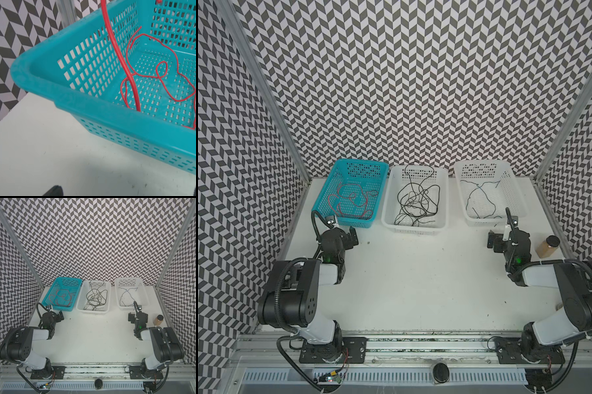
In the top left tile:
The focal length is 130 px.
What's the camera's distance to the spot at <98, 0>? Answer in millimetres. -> about 447 mm
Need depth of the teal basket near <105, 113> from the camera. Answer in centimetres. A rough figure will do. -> about 10 cm
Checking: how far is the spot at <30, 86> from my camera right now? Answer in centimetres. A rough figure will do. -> about 13 cm
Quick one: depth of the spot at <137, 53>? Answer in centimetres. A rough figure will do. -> about 37 cm
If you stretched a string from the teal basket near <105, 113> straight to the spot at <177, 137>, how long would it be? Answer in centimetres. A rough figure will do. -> about 5 cm
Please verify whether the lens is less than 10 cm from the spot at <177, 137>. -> yes
